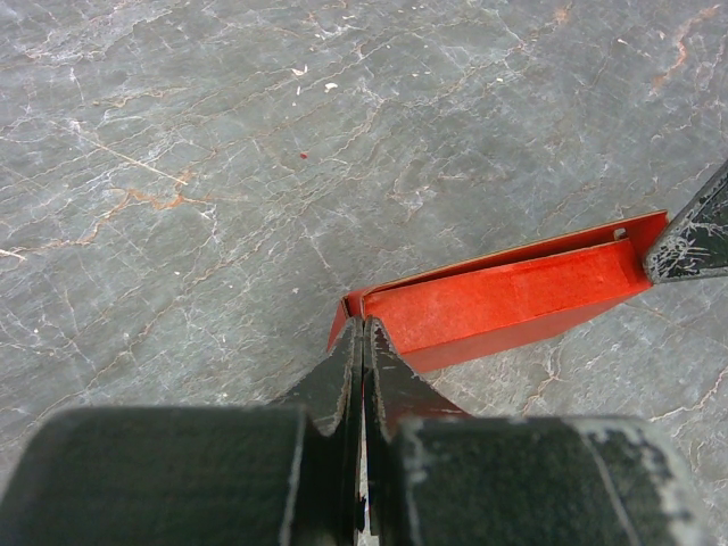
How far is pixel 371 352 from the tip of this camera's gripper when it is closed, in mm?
36

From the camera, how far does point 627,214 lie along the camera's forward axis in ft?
0.985

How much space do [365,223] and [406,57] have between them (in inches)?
5.97

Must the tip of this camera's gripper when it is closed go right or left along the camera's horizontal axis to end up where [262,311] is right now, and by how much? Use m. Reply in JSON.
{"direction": "left", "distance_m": 0.055}

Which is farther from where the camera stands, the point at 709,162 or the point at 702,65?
the point at 702,65

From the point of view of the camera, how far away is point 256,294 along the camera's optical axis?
0.237 metres

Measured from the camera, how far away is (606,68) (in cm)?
36.4

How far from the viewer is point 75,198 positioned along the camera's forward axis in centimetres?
24.5

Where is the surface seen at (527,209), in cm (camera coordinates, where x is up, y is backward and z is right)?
(4.2, -28.9, 10.1)

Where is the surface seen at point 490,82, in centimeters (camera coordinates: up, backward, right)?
(14.5, -33.5, 9.0)

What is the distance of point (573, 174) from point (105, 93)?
31.3cm

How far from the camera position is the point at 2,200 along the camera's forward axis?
0.238 meters

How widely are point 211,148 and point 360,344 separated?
20.2 centimetres

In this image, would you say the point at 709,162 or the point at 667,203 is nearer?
the point at 667,203

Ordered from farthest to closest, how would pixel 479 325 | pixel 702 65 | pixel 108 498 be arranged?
pixel 702 65 > pixel 479 325 > pixel 108 498

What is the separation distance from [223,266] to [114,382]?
0.076 m

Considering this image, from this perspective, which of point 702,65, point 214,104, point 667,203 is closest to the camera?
point 214,104

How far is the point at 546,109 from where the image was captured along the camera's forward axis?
332 millimetres

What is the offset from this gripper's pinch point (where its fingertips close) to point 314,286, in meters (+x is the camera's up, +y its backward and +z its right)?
(0.013, -0.095, -0.029)

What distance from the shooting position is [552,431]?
0.033m

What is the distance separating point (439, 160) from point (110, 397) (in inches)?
9.08

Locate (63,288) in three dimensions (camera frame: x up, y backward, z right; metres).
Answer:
(-0.007, -0.223, -0.156)

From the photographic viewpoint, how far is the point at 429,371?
23.0 cm

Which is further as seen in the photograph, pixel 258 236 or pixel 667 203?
pixel 667 203

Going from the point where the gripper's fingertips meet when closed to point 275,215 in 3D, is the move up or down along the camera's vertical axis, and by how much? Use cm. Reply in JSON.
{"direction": "up", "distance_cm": 5.3}

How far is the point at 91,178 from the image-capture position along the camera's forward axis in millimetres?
252

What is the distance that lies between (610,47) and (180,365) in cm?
41.5
